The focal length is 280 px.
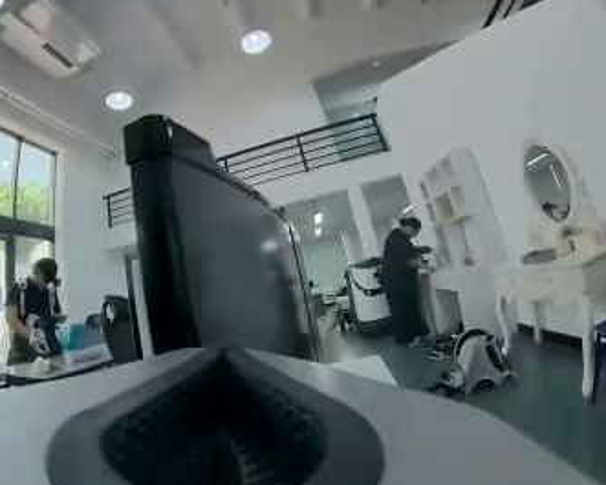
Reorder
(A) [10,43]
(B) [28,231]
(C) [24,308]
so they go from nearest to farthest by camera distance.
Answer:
(C) [24,308] < (A) [10,43] < (B) [28,231]

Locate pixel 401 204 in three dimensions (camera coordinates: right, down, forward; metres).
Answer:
(2.254, -0.831, 6.315)

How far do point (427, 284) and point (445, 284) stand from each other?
1.228 feet

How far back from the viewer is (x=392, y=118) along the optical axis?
428.5cm

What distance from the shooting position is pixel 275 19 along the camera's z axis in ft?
15.673

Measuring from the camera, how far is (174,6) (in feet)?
11.747

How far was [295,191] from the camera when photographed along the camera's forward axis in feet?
16.460

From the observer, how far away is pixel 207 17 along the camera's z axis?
13.479 feet

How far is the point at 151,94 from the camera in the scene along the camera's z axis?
210.26 inches

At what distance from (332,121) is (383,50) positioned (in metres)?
1.911

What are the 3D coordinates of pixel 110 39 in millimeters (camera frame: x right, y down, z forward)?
(-3458, -3898, 3543)

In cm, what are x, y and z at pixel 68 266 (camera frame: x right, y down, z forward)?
(-429.2, 56.9, 397.1)

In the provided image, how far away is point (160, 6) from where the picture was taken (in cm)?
344.9

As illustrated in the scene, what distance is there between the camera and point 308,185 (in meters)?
5.008

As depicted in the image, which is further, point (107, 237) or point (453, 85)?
point (107, 237)

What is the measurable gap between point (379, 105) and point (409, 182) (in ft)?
4.764

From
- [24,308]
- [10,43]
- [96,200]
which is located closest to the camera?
[24,308]

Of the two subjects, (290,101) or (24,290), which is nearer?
(24,290)

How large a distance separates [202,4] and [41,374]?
5.946 m

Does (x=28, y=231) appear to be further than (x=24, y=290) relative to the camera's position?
Yes

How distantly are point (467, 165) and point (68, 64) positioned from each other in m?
5.504

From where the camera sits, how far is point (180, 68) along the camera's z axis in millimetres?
5019

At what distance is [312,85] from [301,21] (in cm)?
161.5
